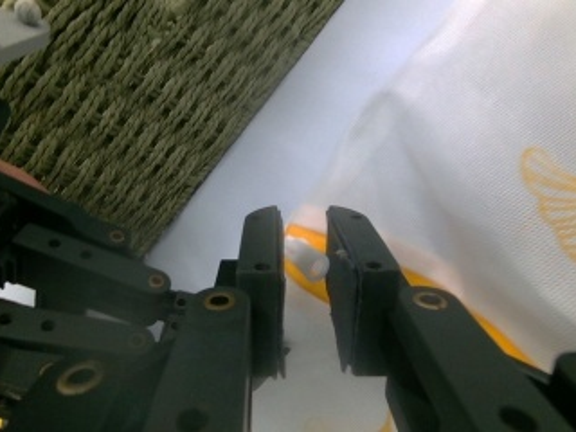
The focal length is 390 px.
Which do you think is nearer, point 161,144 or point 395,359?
point 395,359

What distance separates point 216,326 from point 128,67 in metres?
0.16

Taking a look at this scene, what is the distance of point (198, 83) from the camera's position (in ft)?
0.67

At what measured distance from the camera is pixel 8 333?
0.321 ft

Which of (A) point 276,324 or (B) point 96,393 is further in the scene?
(A) point 276,324

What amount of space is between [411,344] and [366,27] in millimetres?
197

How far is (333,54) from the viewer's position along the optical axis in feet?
0.72

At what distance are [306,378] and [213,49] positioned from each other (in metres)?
0.16

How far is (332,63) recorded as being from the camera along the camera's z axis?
21.9 cm

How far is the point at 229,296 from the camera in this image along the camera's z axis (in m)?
0.07

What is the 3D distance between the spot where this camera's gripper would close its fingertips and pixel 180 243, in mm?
135

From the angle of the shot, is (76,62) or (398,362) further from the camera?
(76,62)

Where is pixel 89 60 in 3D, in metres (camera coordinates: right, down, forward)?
(-0.088, -0.069, 0.168)

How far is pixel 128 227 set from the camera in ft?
0.71

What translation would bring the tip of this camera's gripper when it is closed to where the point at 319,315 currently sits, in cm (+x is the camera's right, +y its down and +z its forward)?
(1.0, 3.6, 5.5)

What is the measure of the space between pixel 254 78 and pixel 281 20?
0.111 ft

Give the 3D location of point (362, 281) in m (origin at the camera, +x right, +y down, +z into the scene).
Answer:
(0.014, 0.012, 0.075)

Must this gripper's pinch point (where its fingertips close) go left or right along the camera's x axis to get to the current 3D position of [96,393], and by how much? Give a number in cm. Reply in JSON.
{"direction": "left", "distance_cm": 2.9}

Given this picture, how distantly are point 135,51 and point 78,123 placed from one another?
0.04m

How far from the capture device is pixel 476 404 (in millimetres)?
50

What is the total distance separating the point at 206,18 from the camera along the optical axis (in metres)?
0.19

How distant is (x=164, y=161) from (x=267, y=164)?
0.06 m

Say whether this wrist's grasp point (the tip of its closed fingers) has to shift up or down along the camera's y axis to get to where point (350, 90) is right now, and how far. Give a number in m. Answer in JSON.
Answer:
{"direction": "up", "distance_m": 0.072}

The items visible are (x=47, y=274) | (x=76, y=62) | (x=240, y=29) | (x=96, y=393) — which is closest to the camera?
(x=96, y=393)

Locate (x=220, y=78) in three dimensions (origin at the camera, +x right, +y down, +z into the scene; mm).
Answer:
(-37, -74, 209)

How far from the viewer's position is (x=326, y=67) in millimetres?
220

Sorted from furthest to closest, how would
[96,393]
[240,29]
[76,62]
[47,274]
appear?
[240,29] > [76,62] > [47,274] > [96,393]
